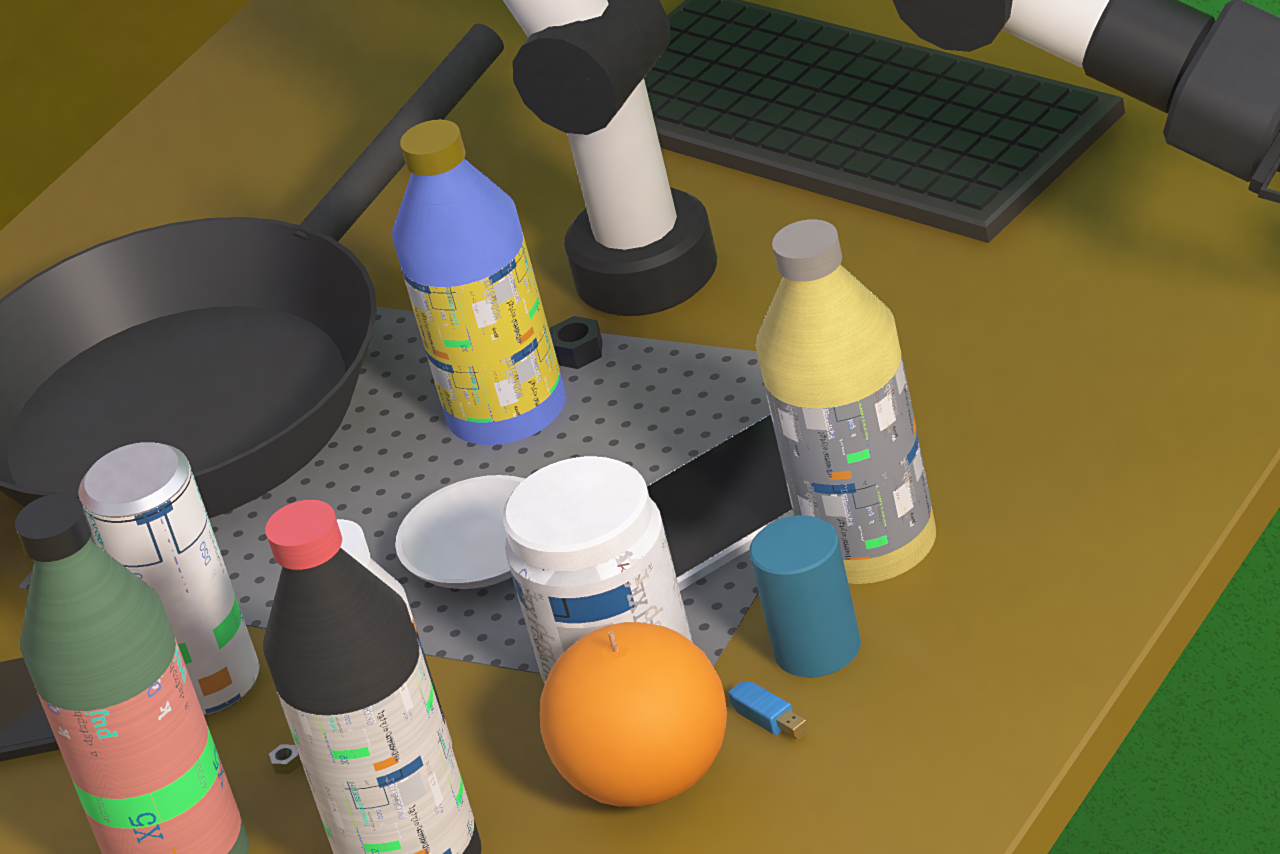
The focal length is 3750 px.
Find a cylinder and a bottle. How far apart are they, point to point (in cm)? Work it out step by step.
Cylinder: pixel (805, 596), depth ≈ 170.2 cm
Bottle: pixel (360, 698), depth ≈ 159.1 cm
Gap in the image plane ≈ 19.8 cm
Depth gap = 170.2 - 159.1 = 11.1 cm
Distance = sqrt(gap in the image plane^2 + depth gap^2) = sqrt(19.8^2 + 11.1^2) = 22.7 cm
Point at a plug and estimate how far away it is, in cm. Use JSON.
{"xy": [766, 710], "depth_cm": 170.5}
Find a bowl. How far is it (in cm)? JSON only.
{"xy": [459, 534], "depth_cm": 186.3}
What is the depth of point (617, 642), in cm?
166.1
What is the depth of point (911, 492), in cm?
176.1
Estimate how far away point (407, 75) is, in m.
2.230
